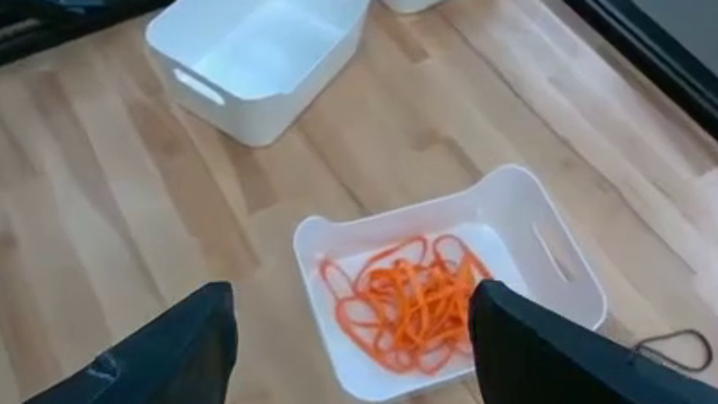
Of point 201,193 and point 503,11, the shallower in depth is point 201,193.
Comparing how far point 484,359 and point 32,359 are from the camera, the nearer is point 484,359.
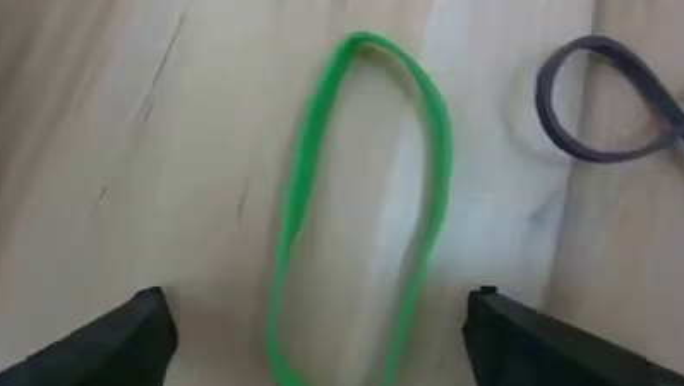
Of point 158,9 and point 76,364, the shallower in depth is point 76,364.
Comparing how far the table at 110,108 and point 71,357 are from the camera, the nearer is point 71,357.
